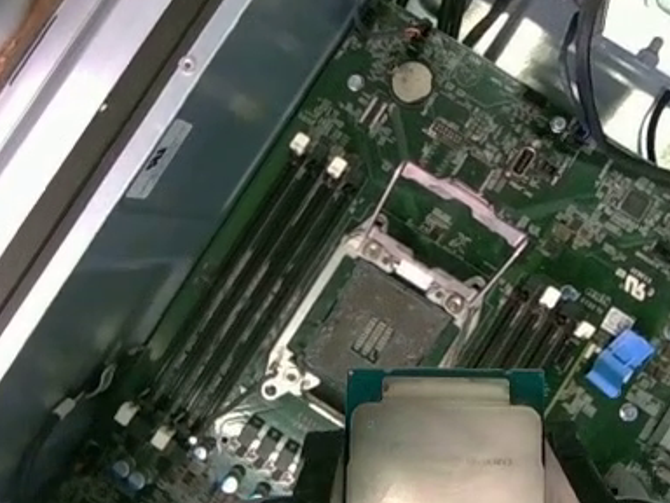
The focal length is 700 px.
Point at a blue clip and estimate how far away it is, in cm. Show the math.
Position in the image: (615, 367)
Edges: (599, 388), (640, 336)
Size in pixels = sqrt((640 - 599)^2 + (388 - 336)^2) = 66 px
Actual size ≈ 3.1 cm
Depth = focal length * actual size / size in pixels = 700 * 3.1 / 66 = 32.9 cm
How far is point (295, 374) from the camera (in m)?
0.325
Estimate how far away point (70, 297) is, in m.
0.224
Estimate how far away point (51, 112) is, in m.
0.357
